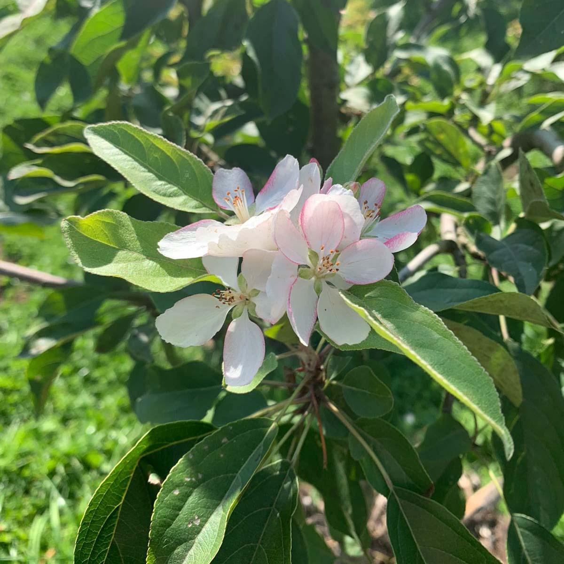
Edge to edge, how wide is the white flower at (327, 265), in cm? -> 4.5 cm
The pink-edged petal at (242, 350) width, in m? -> 0.013 m
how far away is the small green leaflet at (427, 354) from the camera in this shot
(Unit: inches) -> 8.7 in
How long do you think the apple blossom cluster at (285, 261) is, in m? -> 0.092 m
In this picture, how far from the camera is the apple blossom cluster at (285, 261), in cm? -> 24.9 cm
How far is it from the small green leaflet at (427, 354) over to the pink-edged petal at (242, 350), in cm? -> 6.9 cm
